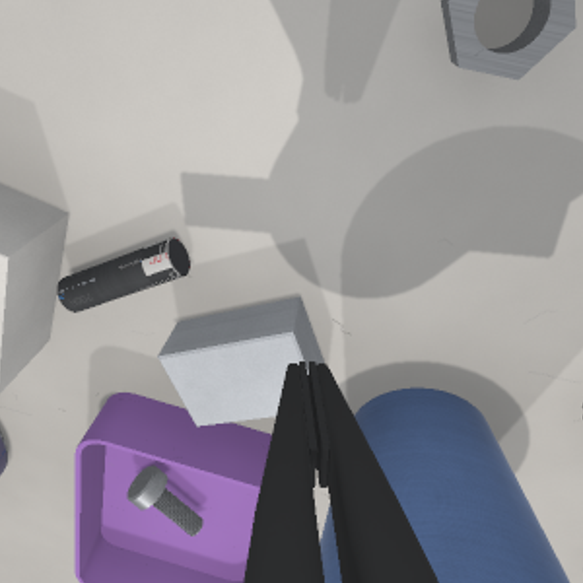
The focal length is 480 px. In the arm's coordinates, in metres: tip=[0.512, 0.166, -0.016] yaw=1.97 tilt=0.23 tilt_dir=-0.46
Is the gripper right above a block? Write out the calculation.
Block: pixel (238, 360)
Spot straight below the gripper: (323, 271)
Offset right in the image ≈ -0.026 m
Offset up in the image ≈ -0.025 m
Image right, in the arm's axes = (cos(yaw), sin(yaw)) = (cos(1.97), sin(1.97)) = (-0.389, 0.921)
Image up, in the arm's axes = (-sin(yaw), cos(yaw)) = (-0.921, -0.389)
Move = offset right * image right + offset up * image up = -0.026 * (-0.389, 0.921) + (-0.025) * (-0.921, -0.389) = (0.033, -0.014) m
Goal = tip + move = (0.512, 0.166) + (0.033, -0.014) = (0.545, 0.152) m
Distance to move = sqrt(0.033^2 + (-0.014)^2) = 0.036 m
Lined up (within 0.02 m)? 0.036 >= 0.02, so no
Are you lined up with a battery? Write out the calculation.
Battery: pixel (125, 274)
Spot straight below the gripper: (323, 271)
Offset right in the image ≈ -0.068 m
Offset up in the image ≈ -0.001 m
Image right, in the arm's axes = (cos(yaw), sin(yaw)) = (cos(1.97), sin(1.97)) = (-0.389, 0.921)
Image up, in the arm's axes = (-sin(yaw), cos(yaw)) = (-0.921, -0.389)
Move = offset right * image right + offset up * image up = -0.068 * (-0.389, 0.921) + (-0.001) * (-0.921, -0.389) = (0.027, -0.062) m
Goal = tip + move = (0.512, 0.166) + (0.027, -0.062) = (0.539, 0.104) m
Distance to move = sqrt(0.027^2 + (-0.062)^2) = 0.068 m
Lined up (within 0.02 m)? 0.068 >= 0.02, so no
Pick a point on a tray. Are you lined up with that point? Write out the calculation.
Tray: pixel (148, 541)
Spot straight below the gripper: (323, 271)
Offset right in the image ≈ -0.088 m
Offset up in the image ≈ -0.185 m
Image right, in the arm's axes = (cos(yaw), sin(yaw)) = (cos(1.97), sin(1.97)) = (-0.389, 0.921)
Image up, in the arm's axes = (-sin(yaw), cos(yaw)) = (-0.921, -0.389)
Move = offset right * image right + offset up * image up = -0.088 * (-0.389, 0.921) + (-0.185) * (-0.921, -0.389) = (0.205, -0.009) m
Goal = tip + move = (0.512, 0.166) + (0.205, -0.009) = (0.717, 0.157) m
Distance to move = sqrt(0.205^2 + (-0.009)^2) = 0.205 m
Lined up (within 0.02 m)? 0.205 >= 0.02, so no
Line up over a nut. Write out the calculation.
Nut: pixel (543, 18)
Spot straight below the gripper: (323, 271)
Offset right in the image ≈ 0.047 m
Offset up in the image ≈ 0.079 m
Image right, in the arm's axes = (cos(yaw), sin(yaw)) = (cos(1.97), sin(1.97)) = (-0.389, 0.921)
Image up, in the arm's axes = (-sin(yaw), cos(yaw)) = (-0.921, -0.389)
Move = offset right * image right + offset up * image up = 0.047 * (-0.389, 0.921) + 0.079 * (-0.921, -0.389) = (-0.091, 0.013) m
Goal = tip + move = (0.512, 0.166) + (-0.091, 0.013) = (0.421, 0.179) m
Distance to move = sqrt((-0.091)^2 + 0.013^2) = 0.092 m
Lined up before moving (within 0.02 m)? 0.092 >= 0.02, so no
